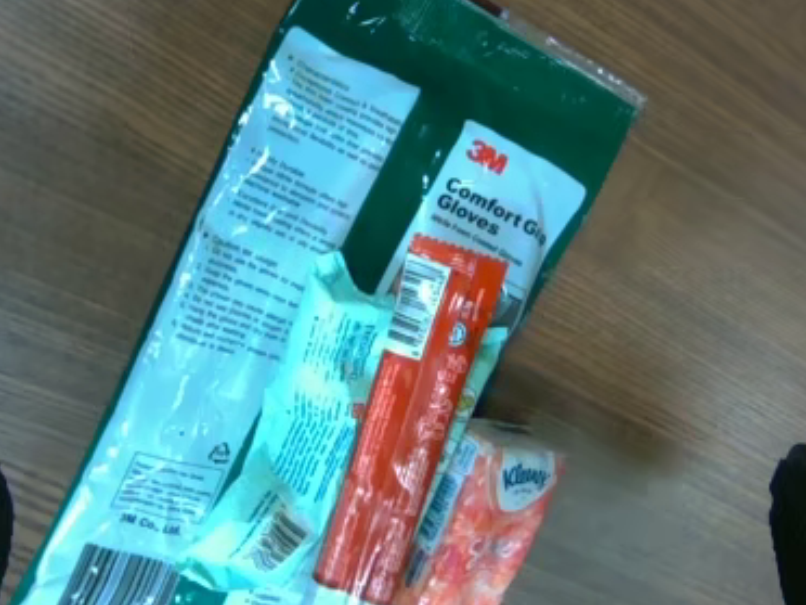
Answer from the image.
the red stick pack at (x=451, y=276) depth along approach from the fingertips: 0.131 m
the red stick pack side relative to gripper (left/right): right
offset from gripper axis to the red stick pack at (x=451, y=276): right by 0.015 m / down by 0.039 m
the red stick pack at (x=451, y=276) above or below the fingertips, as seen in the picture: above
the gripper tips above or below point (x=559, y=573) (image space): above
